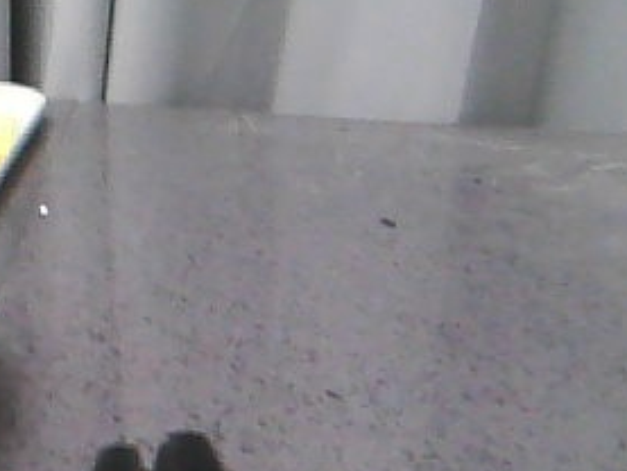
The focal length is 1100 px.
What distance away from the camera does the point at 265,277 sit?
452mm

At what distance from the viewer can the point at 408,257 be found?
1.600 feet

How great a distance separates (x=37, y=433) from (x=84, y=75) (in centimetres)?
40.1

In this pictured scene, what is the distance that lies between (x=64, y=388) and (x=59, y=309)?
60mm

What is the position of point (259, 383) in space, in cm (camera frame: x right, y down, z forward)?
(-1.8, 4.9, 36.6)

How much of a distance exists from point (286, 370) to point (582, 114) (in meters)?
0.392

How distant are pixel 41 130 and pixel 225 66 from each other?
4.92 inches

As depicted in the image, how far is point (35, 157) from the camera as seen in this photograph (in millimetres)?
586

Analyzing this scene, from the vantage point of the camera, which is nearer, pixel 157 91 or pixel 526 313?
pixel 526 313

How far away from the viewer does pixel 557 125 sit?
71.1cm

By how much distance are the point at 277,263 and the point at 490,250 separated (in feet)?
0.322

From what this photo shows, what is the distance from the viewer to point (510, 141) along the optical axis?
68.8 centimetres

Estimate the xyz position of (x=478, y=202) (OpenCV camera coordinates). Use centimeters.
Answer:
(8.1, -1.6, 56.9)

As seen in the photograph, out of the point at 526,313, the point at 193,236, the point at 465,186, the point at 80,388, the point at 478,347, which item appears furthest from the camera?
the point at 465,186

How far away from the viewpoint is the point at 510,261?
0.492 metres

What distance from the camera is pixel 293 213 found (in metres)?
0.528

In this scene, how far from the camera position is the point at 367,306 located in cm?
43.1

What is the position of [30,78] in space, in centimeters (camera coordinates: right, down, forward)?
(-18.0, -10.1, 69.2)

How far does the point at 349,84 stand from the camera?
0.691 m

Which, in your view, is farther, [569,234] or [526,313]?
[569,234]

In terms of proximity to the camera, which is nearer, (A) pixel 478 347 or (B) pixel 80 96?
(A) pixel 478 347

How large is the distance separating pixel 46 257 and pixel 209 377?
4.80 inches

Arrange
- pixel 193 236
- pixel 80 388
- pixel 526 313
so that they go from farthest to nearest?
pixel 193 236
pixel 526 313
pixel 80 388
